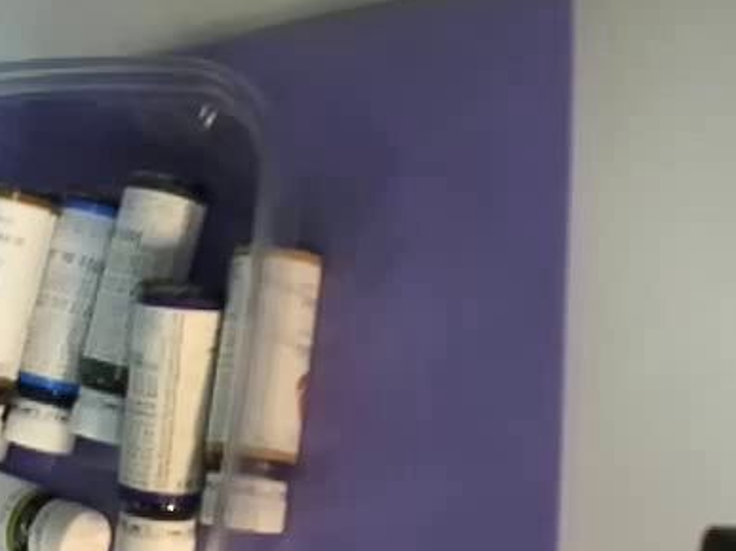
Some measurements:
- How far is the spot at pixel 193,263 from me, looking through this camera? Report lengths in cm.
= 41.3
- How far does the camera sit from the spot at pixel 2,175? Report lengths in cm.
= 46.0
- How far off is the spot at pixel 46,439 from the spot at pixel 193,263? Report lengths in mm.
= 68
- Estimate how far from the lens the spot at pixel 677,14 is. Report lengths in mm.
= 369
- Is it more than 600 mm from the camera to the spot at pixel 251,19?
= No.
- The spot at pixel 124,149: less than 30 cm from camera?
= No.
